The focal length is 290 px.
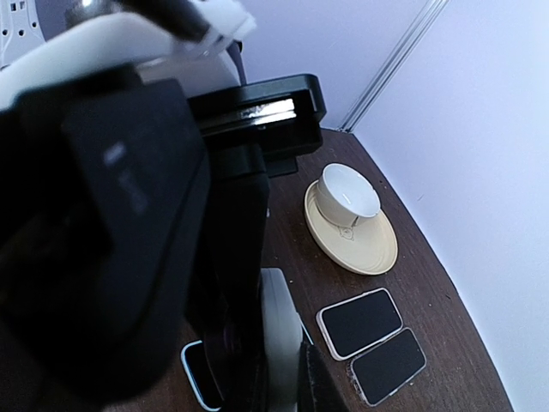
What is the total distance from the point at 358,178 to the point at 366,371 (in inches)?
12.59

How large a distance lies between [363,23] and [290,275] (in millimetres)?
577

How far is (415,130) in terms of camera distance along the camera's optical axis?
0.67 metres

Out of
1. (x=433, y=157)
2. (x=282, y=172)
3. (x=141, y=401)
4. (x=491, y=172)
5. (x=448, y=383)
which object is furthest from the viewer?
(x=433, y=157)

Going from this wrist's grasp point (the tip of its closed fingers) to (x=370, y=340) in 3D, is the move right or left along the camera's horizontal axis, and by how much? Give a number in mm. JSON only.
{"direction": "right", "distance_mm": 126}

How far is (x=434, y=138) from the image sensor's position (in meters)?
0.63

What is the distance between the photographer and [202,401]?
0.754ft

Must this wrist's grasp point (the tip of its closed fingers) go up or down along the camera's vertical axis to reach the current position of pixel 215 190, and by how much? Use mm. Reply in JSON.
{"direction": "up", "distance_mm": 58}

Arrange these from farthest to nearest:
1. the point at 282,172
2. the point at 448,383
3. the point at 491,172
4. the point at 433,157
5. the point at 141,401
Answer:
the point at 433,157, the point at 491,172, the point at 448,383, the point at 141,401, the point at 282,172

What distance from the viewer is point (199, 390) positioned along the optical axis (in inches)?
9.28

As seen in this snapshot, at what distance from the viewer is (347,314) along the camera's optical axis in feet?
1.23

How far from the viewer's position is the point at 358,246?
48.3 centimetres

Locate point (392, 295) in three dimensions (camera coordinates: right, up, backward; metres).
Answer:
(0.194, -0.157, -0.455)

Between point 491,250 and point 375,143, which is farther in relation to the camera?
point 375,143

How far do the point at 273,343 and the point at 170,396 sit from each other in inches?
8.99

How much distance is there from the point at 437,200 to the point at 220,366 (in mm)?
678

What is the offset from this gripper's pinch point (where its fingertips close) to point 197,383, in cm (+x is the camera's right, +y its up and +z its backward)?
(-8.1, -12.1, -14.8)

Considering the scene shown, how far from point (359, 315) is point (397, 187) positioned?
0.44m

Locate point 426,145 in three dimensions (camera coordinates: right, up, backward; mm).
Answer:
(366, 144, -646)

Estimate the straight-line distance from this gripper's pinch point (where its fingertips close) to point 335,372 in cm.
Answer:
28.6

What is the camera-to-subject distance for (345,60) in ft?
2.12

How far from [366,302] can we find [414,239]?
0.28 meters

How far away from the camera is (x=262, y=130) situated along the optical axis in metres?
0.09

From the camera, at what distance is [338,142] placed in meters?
0.71

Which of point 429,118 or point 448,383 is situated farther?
point 429,118

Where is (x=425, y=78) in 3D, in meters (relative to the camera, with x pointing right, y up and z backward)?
(0.374, 0.320, -0.632)
